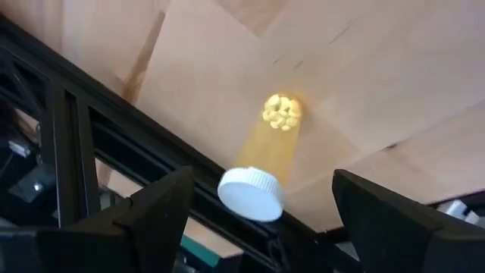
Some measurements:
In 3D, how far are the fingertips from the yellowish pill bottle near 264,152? About 0.013 m.
